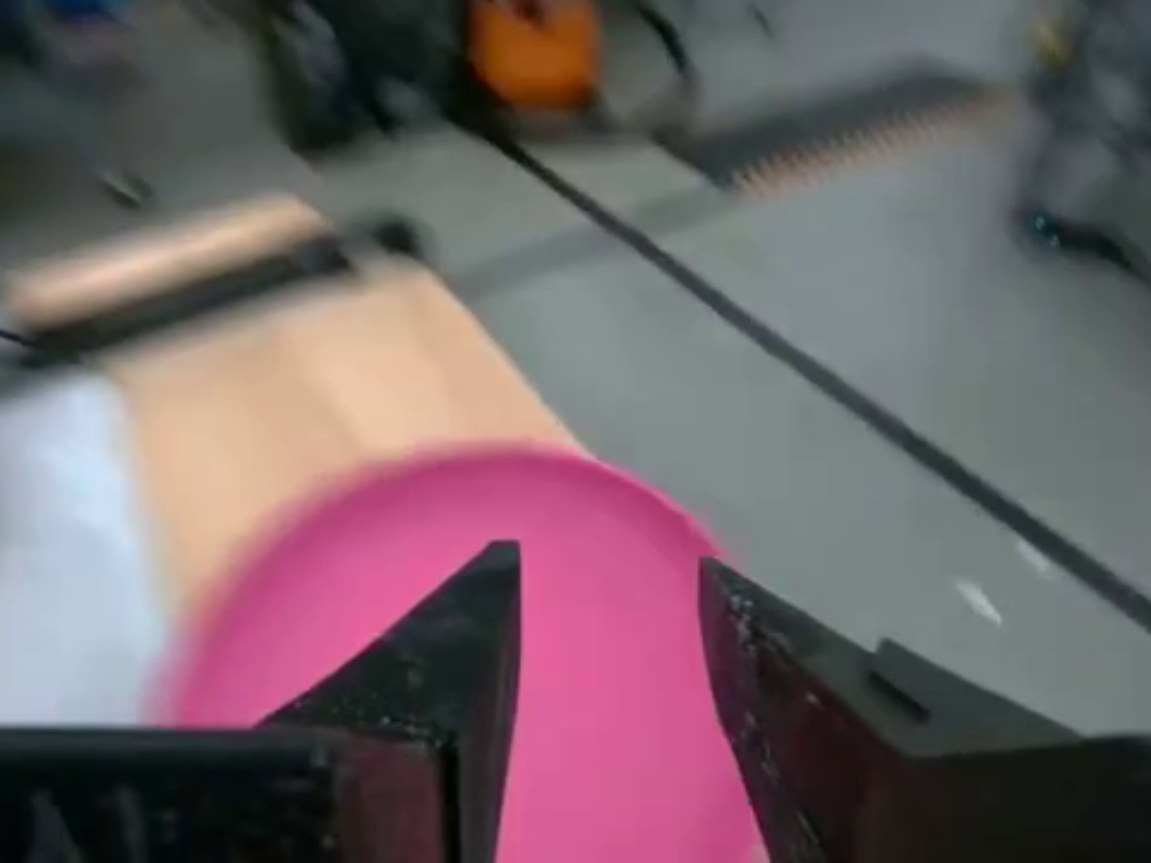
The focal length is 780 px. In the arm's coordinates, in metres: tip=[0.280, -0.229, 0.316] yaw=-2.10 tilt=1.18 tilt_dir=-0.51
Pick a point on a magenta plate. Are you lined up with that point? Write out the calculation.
Magenta plate: pixel (380, 576)
Going straight down, the gripper lands: below the image
Error right in the image ≈ -0.069 m
Error up in the image ≈ 0.107 m
Image right, in the arm's axes = (cos(yaw), sin(yaw)) = (cos(-2.10), sin(-2.10)) = (-0.505, -0.863)
Image up, in the arm's axes = (-sin(yaw), cos(yaw)) = (0.863, -0.505)
Move = error right · image right + error up · image up = -0.069 · (-0.505, -0.863) + 0.107 · (0.863, -0.505) = (0.127, 0.006) m
Target = tip + move = (0.280, -0.229) + (0.127, 0.006) = (0.407, -0.223) m
Distance to move = √(0.127² + 0.006²) = 0.127 m
Lined up (within 0.02 m)? 0.127 ≥ 0.02, so no
